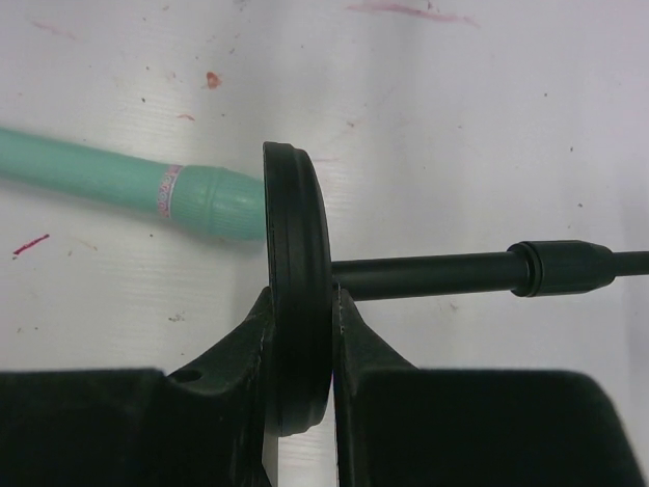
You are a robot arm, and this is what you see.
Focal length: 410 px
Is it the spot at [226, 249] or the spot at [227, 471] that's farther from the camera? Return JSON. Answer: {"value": "spot at [226, 249]"}
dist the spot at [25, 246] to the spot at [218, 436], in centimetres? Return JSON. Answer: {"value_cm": 28}
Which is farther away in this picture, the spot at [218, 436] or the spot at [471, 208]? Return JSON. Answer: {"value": "spot at [471, 208]"}
